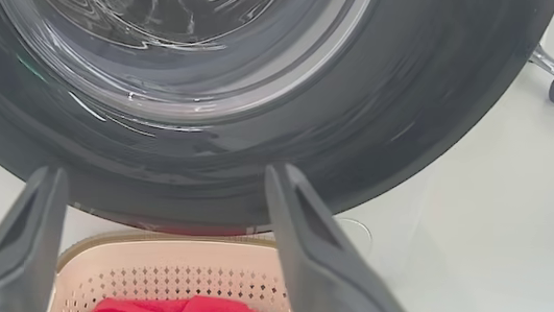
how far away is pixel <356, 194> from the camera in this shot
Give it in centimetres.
40.5
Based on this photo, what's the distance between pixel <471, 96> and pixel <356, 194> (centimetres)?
10.3
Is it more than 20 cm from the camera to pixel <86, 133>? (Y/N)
Y
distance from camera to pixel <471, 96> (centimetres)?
36.8
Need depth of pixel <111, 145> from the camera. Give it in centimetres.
40.9
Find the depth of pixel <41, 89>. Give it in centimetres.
38.8
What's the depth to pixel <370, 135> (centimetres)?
40.1
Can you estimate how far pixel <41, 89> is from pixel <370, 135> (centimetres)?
26.1
